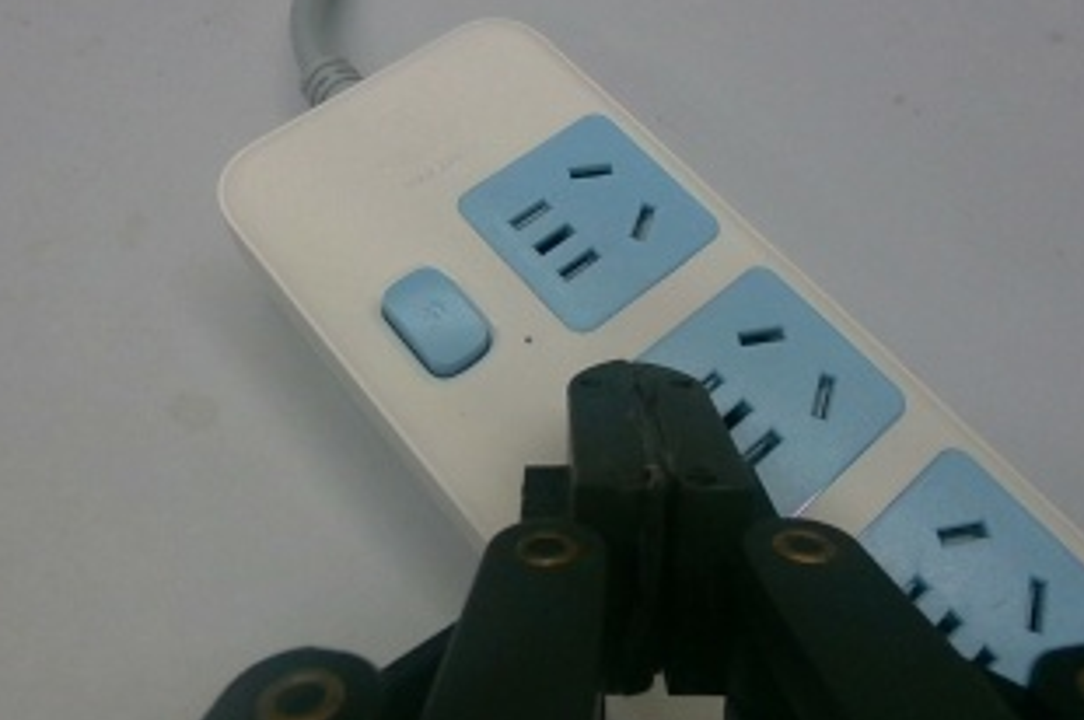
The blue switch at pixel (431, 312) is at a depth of 0.121 metres.
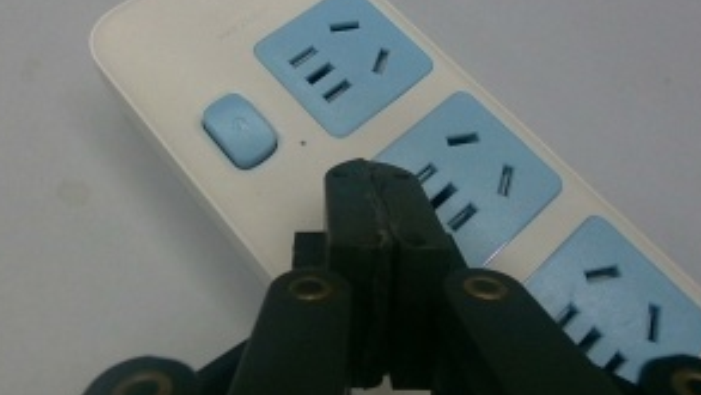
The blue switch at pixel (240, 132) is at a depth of 0.120 metres.
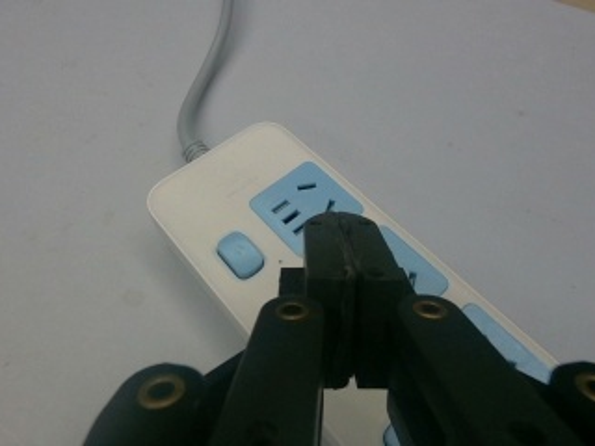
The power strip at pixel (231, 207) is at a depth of 0.161 metres.
